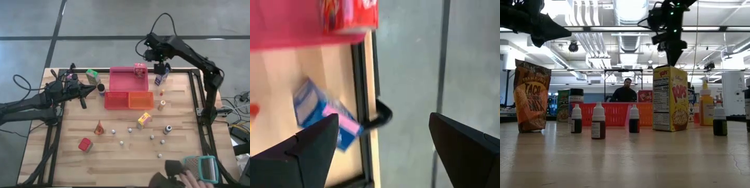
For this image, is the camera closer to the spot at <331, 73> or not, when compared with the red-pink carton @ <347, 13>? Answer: no
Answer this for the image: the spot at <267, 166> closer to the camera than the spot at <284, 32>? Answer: yes
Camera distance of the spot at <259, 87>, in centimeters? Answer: 26.2 cm
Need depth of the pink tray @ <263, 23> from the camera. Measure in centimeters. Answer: 24.1 cm
